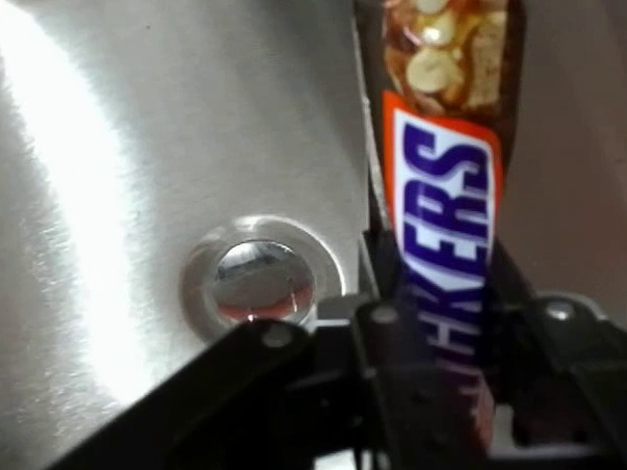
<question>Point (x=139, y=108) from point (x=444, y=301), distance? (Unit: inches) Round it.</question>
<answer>About 7 in.</answer>
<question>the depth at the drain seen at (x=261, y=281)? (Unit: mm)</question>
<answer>Roughly 307 mm from the viewpoint.</answer>
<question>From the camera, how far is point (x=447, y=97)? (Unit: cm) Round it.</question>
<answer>14 cm or so.</answer>
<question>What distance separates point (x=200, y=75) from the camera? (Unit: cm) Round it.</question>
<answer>I'd say 28 cm.</answer>
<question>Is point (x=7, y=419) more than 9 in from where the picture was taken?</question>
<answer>Yes</answer>
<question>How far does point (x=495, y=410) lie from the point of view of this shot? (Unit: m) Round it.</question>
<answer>I'd estimate 0.14 m.</answer>
